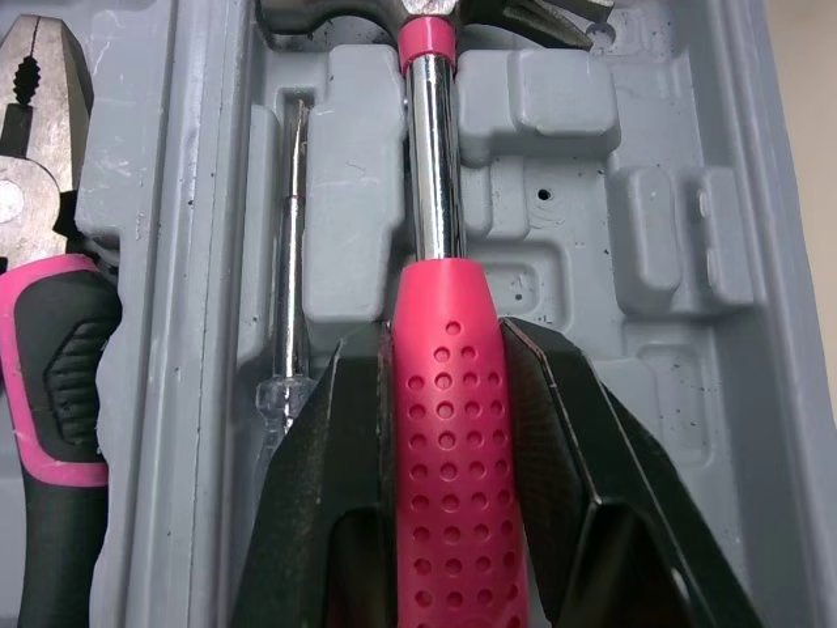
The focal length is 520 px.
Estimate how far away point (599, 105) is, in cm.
10.3
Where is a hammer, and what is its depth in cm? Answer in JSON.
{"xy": [461, 543], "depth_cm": 8.0}
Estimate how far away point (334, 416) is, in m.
0.067
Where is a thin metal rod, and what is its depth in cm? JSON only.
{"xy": [432, 97], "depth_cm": 10.0}
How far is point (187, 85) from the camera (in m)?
0.101
